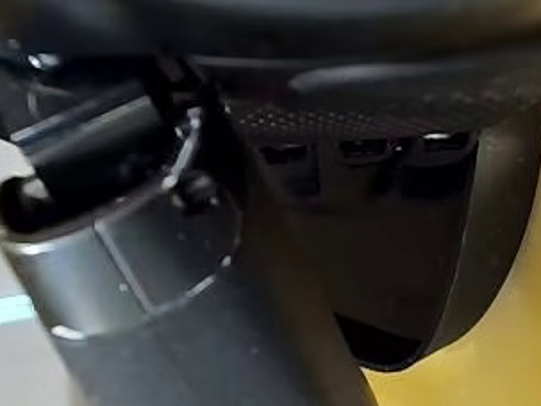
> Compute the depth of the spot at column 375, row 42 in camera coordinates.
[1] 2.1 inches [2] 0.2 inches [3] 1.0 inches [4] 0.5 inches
1
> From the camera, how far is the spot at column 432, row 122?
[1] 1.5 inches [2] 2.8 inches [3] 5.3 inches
2
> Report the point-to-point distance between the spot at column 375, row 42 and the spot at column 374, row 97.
0.4 inches
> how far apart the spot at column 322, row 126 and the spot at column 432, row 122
0.6 inches
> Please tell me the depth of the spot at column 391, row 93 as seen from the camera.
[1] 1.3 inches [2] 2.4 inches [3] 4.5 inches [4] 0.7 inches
2
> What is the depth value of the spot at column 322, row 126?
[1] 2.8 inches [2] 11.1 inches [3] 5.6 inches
1
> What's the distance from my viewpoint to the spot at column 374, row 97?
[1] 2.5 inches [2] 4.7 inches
1
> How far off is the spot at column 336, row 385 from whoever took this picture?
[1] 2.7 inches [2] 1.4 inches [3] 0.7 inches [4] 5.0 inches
1
